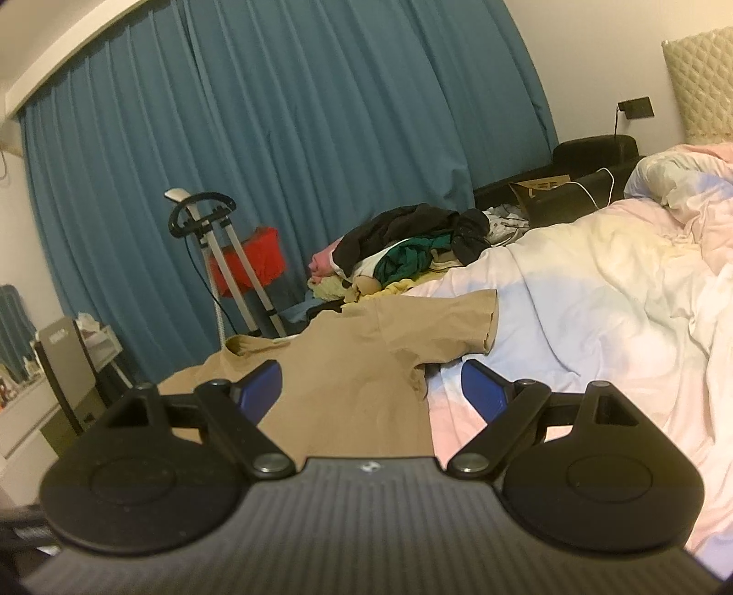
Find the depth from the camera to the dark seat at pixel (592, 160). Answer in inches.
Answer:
50 in.
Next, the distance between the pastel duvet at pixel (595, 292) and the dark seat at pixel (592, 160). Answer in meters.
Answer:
1.28 m.
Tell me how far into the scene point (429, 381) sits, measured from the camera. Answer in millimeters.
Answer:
419 mm.
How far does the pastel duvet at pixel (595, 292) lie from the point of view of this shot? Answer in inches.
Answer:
16 in.
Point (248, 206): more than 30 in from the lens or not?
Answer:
Yes.
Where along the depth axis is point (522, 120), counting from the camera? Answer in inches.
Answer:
63 in.
